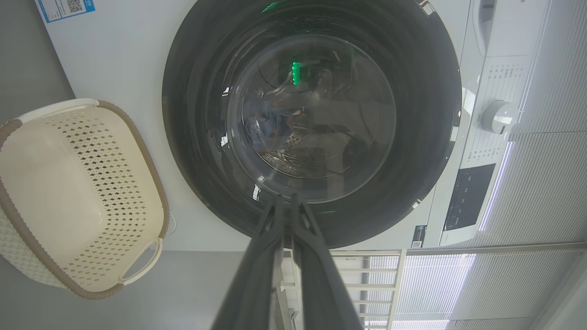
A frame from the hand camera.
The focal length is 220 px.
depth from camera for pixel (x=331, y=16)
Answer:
Pixel (x=331, y=16) sits about 0.340 m away.
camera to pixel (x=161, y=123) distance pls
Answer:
It's 0.448 m away.
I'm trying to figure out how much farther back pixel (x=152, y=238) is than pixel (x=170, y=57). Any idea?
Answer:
0.086 m, approximately.
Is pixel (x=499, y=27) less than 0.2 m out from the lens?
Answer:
Nope.
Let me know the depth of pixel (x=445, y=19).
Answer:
Somewhere near 0.353 m.
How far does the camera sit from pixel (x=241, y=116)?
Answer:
Looks like 0.453 m.
